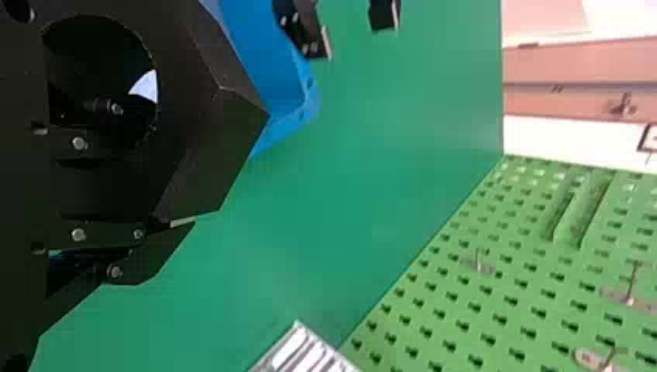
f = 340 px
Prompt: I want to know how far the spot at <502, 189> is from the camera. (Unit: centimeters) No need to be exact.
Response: 92 cm

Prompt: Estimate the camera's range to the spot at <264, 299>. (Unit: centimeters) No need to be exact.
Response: 52 cm

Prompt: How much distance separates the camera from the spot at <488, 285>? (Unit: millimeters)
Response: 692 mm

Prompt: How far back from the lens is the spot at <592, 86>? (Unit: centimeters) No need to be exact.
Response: 143 cm

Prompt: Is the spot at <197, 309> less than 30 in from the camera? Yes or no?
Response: Yes

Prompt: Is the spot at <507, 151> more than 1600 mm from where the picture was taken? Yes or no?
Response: No

